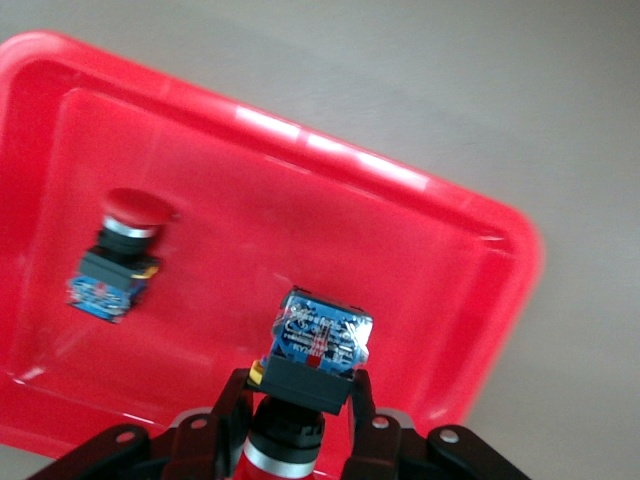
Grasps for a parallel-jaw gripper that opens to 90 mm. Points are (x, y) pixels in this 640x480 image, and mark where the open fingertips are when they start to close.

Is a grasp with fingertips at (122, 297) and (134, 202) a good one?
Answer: No

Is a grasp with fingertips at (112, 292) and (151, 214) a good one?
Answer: No

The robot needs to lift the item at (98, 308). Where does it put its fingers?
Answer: [[86, 236], [175, 272]]

